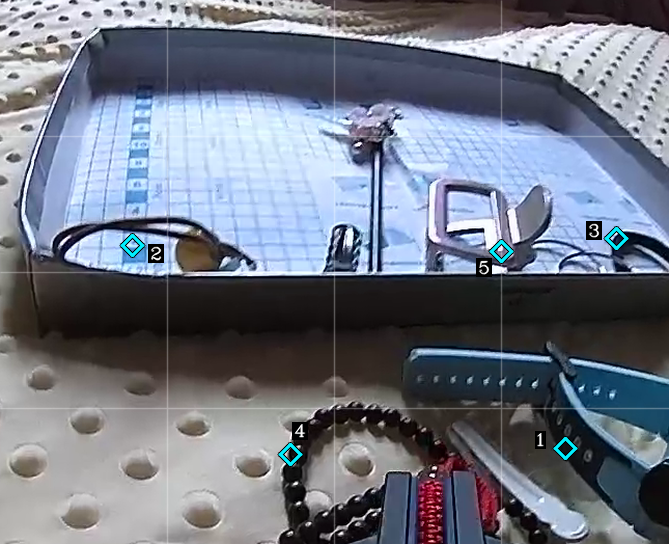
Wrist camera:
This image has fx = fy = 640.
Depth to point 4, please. Approximately 169 millimeters.
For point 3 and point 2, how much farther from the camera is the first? 69 millimeters, approximately.
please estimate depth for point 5 It's about 244 millimeters away.
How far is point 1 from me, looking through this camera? Close to 178 millimeters.
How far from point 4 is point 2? Around 127 millimeters, point to point.
